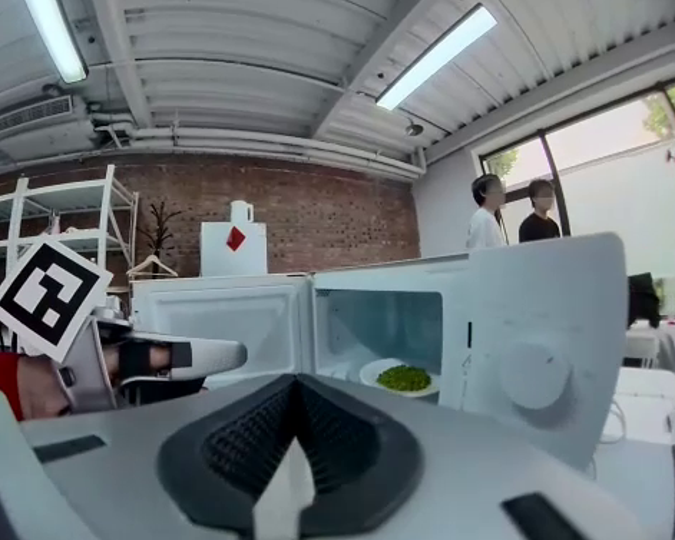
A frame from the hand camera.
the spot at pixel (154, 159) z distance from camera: 160.8 cm
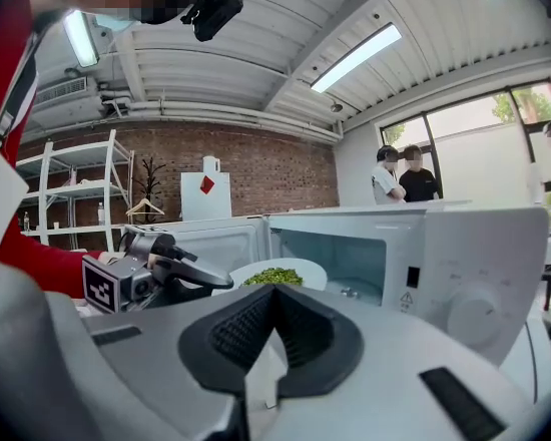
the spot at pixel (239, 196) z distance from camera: 222.0 cm
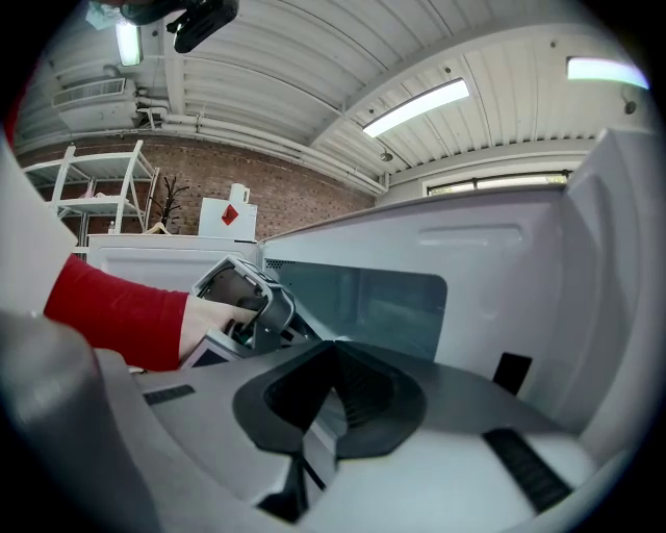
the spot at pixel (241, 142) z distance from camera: 152.3 cm
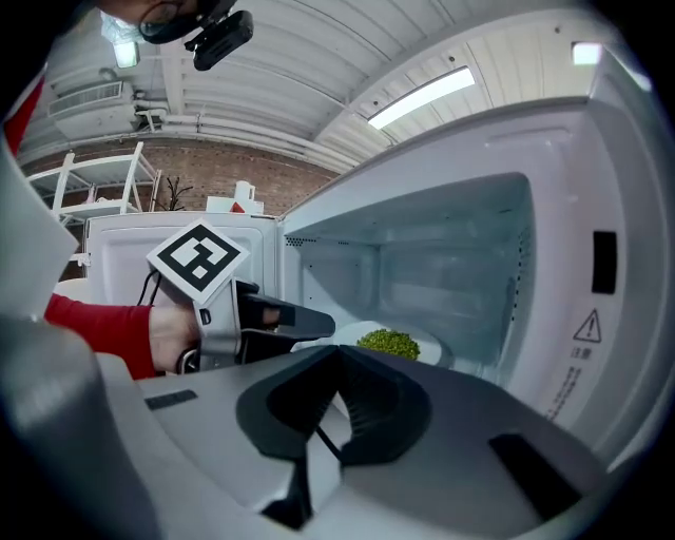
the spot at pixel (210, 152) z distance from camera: 140.1 cm
